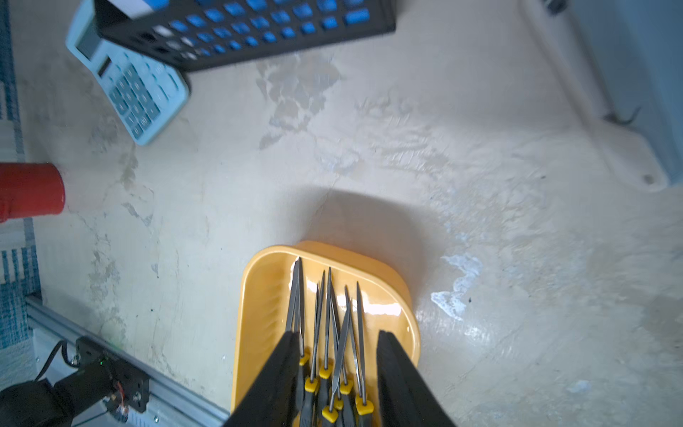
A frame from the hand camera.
In this picture, how far from the camera is the box at (254, 295)? Roughly is fine. Reply in plain English. Answer: I'd estimate 244 millimetres.
what is distance of the surface at (261, 167) to the camera
Roughly is fine. Reply in plain English. Answer: The surface at (261, 167) sits about 285 millimetres away.
Estimate the distance that separates the files at (329, 314) and the box at (254, 295). Roughly is fine. Reply in plain English. Answer: ~83 millimetres
